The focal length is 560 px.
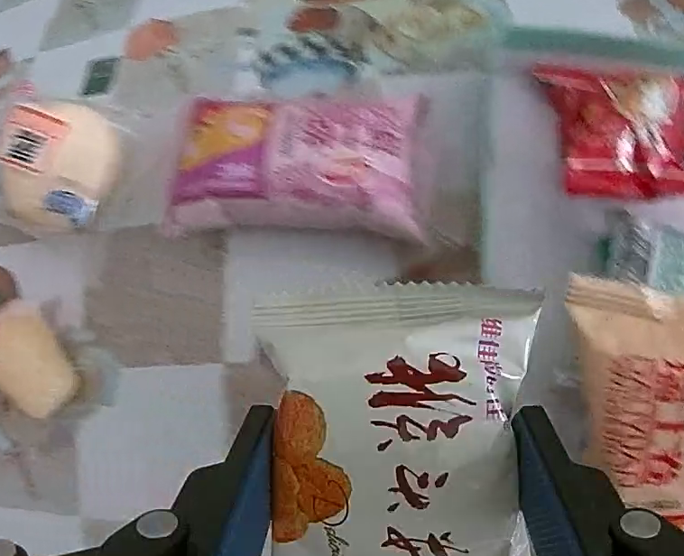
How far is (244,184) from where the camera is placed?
0.191 m

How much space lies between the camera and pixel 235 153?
19.3 cm

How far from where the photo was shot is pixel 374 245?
0.214 metres

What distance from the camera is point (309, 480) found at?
0.349 ft

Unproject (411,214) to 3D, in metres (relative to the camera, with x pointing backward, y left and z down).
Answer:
(-0.191, -0.024, -0.022)

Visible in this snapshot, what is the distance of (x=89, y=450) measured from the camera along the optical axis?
0.201 m

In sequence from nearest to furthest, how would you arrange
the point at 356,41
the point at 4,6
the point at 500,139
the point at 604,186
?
the point at 604,186
the point at 500,139
the point at 356,41
the point at 4,6

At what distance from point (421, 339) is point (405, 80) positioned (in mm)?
161

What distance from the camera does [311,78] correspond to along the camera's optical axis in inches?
9.61

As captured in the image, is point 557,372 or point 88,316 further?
point 88,316

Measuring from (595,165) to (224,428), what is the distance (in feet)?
0.530

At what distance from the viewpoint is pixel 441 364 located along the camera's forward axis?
0.111 meters

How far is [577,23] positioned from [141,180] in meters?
0.223

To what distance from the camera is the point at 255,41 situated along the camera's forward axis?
25.7cm

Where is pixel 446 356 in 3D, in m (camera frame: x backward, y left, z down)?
(-0.111, -0.021, 0.016)

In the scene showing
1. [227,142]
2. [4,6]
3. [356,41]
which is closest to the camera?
[227,142]

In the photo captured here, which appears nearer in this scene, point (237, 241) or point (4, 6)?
point (237, 241)

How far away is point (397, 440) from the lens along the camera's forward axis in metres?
0.107

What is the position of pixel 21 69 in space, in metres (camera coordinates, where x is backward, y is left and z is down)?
(-0.279, 0.197, -0.124)

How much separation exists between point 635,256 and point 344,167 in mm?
105

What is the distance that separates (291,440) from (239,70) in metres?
0.198

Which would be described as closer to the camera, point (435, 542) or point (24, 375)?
point (435, 542)

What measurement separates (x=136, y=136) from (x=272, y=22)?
89 mm
